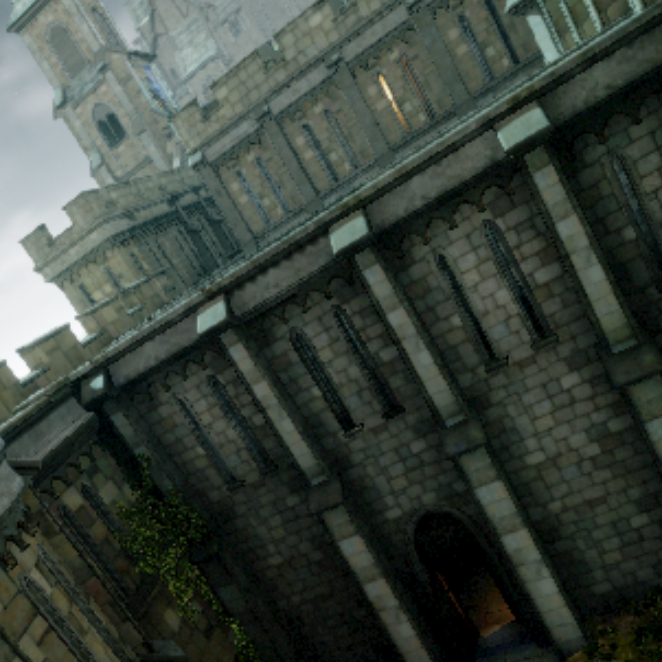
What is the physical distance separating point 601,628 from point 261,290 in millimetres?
9926

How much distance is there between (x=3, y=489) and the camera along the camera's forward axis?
9.44 metres

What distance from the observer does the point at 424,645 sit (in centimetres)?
1504

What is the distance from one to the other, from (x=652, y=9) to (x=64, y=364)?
56.3 feet

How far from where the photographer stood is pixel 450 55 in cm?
2731

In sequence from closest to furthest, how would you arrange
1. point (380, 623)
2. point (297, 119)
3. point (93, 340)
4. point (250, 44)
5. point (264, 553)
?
point (380, 623) → point (264, 553) → point (93, 340) → point (297, 119) → point (250, 44)

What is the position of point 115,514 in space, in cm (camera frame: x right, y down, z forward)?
(-486, 410, 1482)

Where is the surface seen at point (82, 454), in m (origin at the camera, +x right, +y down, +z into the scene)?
(-5.56, 2.76, 14.85)

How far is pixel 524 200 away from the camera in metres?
13.4

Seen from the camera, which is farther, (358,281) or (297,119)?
(297,119)

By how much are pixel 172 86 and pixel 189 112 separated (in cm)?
5832

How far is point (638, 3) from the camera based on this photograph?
12247mm

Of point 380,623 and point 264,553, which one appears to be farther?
point 264,553

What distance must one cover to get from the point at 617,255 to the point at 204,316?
25.2 ft

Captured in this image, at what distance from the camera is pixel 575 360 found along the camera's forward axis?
14.0m

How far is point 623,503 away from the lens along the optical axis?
47.2 ft

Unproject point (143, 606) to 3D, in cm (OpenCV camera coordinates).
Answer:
(-402, 588, 1391)

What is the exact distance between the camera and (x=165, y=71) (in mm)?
83042

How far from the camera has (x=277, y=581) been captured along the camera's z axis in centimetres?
1640

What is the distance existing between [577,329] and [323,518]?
6.31 m

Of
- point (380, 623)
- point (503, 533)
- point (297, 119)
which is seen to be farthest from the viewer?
point (297, 119)

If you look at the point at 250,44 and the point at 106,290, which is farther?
the point at 250,44

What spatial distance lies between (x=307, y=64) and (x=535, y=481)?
19108mm
